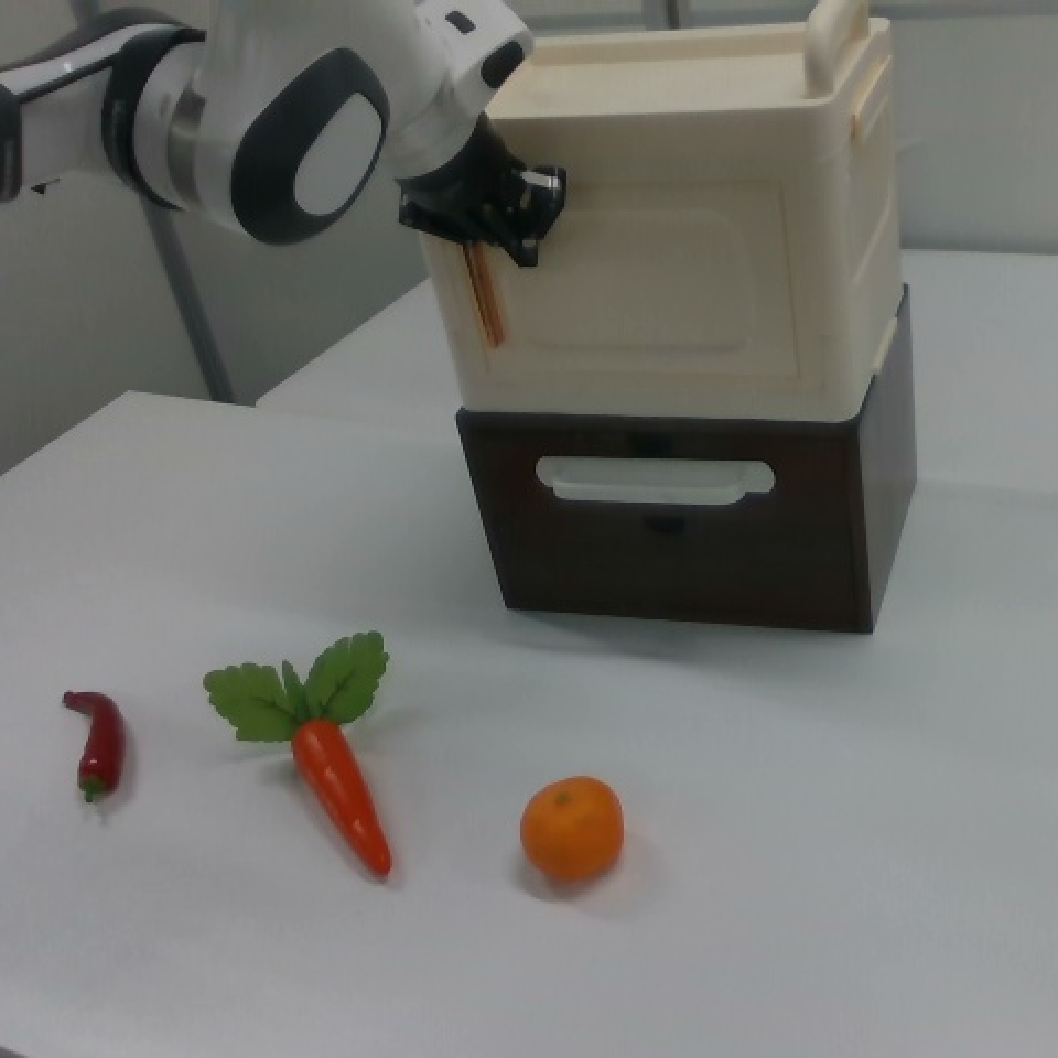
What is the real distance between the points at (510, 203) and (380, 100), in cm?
19.3
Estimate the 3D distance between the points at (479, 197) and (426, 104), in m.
0.099
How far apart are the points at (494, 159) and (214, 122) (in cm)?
21.7
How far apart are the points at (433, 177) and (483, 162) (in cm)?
3.7
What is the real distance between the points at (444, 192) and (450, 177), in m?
0.016
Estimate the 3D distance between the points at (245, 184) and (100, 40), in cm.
13.2
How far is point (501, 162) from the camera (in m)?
0.893
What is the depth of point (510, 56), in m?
0.832
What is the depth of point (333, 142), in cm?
72.4
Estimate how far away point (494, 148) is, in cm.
88.4
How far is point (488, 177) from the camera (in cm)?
88.5
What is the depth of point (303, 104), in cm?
71.0
